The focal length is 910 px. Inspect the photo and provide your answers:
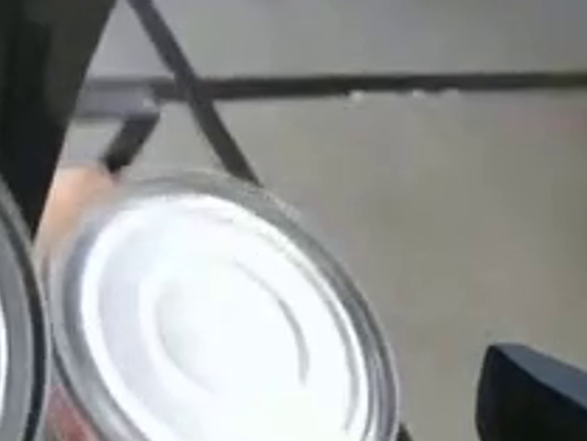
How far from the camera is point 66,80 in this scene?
0.441ft

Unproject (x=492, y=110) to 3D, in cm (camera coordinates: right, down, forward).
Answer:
(52.8, -29.8, 262.9)

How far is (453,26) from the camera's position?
2.83 m

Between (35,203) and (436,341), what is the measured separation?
1812 millimetres

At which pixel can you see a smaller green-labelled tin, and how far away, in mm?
(217, 400), 190 mm

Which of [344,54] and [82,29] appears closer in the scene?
[82,29]

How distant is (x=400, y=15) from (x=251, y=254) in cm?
255.9

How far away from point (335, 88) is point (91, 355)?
7.011 ft

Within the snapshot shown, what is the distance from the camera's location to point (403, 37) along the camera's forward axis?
2618 millimetres

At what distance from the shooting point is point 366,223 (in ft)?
6.63

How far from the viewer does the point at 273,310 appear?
0.21 meters

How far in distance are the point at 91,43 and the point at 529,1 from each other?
10.715ft

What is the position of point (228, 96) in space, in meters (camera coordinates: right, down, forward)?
(-0.149, -0.272, 2.027)

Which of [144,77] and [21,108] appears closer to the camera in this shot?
[21,108]

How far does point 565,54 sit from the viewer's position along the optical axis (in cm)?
309.9

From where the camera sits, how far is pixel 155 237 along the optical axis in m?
0.21

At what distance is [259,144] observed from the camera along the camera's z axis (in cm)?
198.5

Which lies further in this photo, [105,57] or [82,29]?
[105,57]
